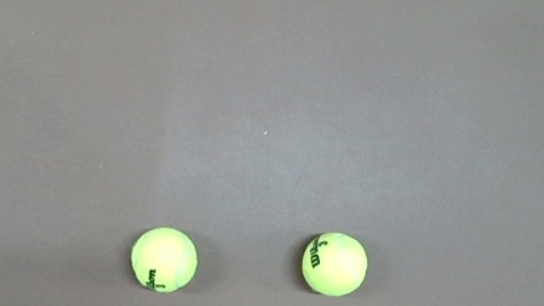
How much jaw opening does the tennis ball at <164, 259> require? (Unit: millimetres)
65
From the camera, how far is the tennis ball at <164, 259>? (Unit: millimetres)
552
